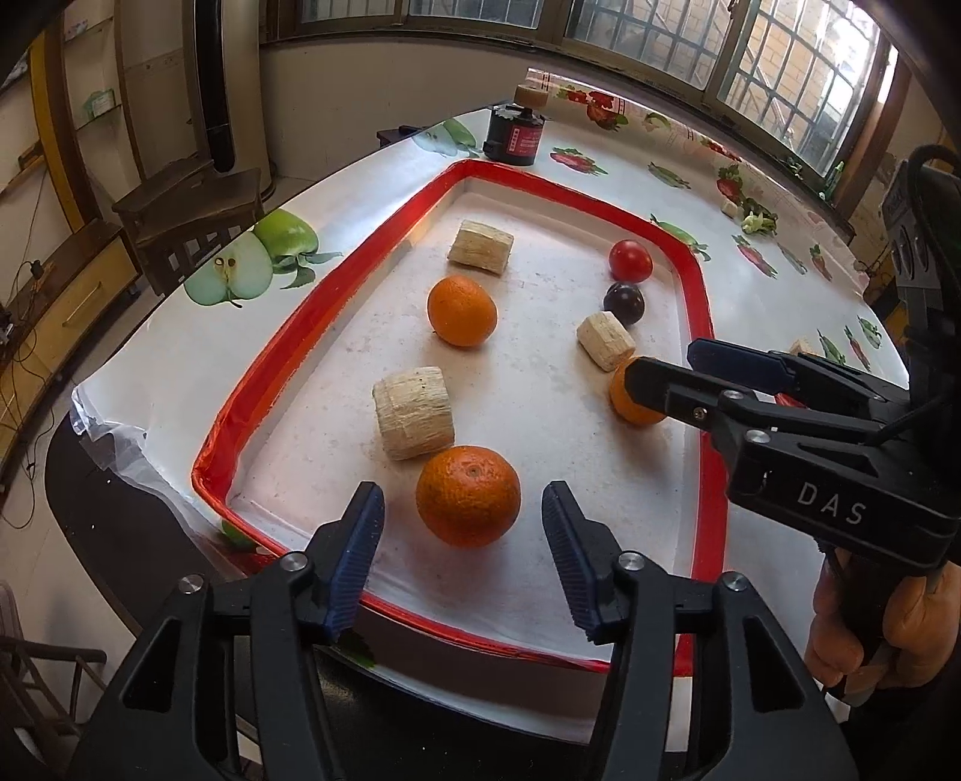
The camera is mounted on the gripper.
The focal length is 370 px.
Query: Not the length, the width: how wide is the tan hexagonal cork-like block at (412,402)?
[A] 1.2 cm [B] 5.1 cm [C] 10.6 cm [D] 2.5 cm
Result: [D]
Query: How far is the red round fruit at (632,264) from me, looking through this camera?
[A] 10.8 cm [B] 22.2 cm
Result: [B]
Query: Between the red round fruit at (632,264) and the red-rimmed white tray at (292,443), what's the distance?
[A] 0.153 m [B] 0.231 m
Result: [B]
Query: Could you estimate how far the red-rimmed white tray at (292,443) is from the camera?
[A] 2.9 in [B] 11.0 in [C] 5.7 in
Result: [C]
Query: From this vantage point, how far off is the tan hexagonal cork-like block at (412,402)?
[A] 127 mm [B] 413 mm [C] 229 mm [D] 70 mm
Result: [A]
